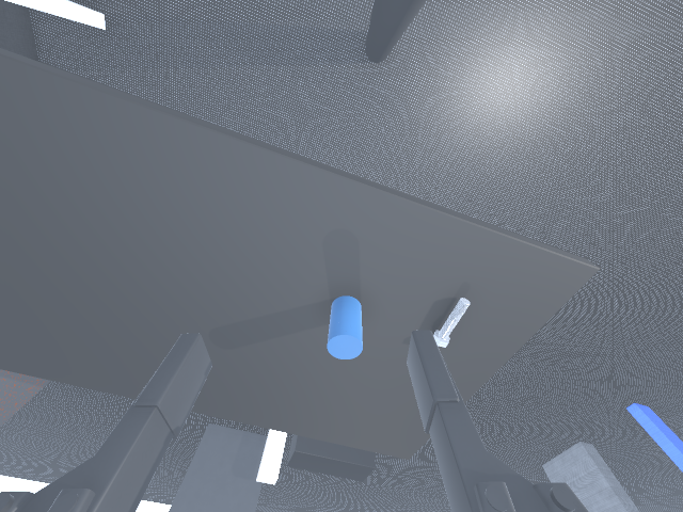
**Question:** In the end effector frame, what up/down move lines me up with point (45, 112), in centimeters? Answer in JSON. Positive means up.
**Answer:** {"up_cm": 7.8}

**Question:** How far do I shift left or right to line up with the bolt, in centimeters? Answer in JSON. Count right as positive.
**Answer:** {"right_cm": 19.0}

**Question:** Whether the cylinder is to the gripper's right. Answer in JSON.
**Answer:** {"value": true}

